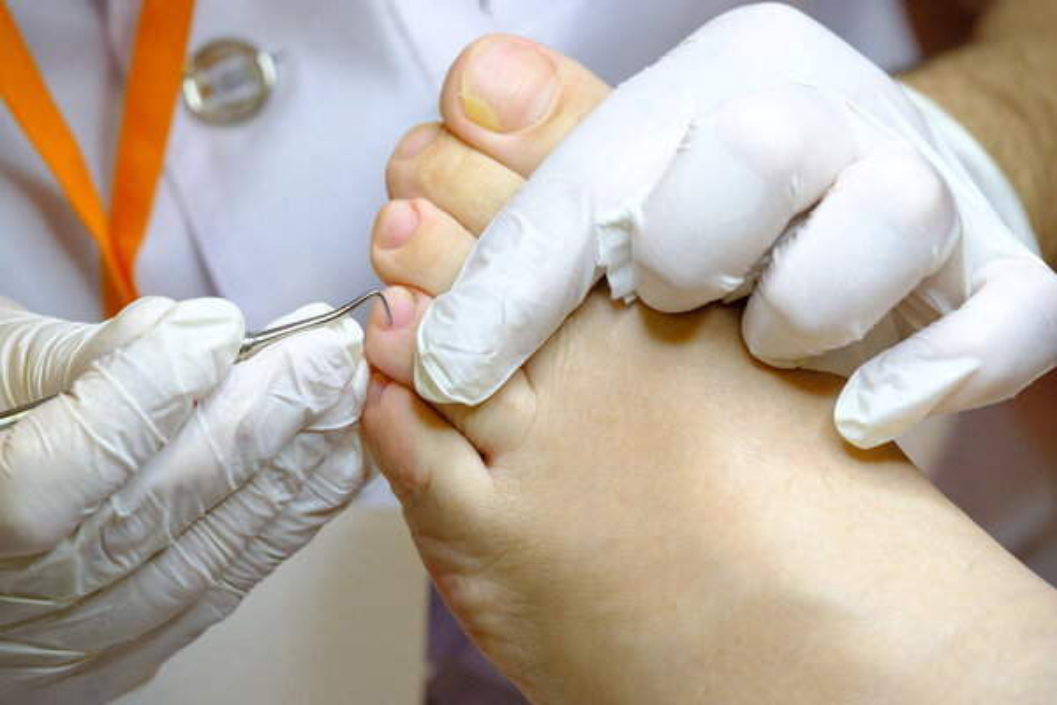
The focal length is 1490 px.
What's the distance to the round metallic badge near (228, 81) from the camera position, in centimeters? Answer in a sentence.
The round metallic badge near (228, 81) is at a depth of 45.2 centimeters.
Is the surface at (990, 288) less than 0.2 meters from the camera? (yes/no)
No.
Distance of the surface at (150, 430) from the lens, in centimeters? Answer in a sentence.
From the viewpoint of this photo, the surface at (150, 430) is 37.5 centimeters away.
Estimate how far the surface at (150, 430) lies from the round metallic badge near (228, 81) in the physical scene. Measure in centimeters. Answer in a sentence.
Taking depth into account, the round metallic badge near (228, 81) and the surface at (150, 430) are 12.8 centimeters apart.
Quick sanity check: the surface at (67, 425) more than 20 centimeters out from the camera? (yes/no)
Yes.
